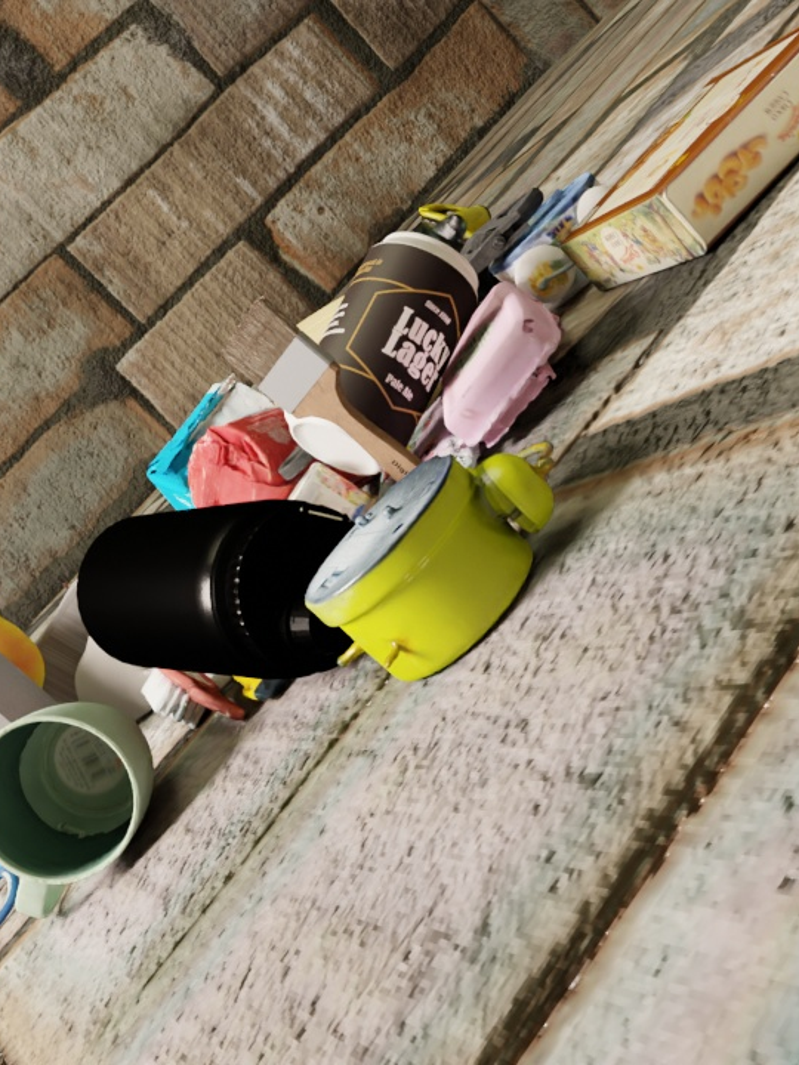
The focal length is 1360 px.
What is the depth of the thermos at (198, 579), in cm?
67.8
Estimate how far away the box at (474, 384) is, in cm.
77.8
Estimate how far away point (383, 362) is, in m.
0.74
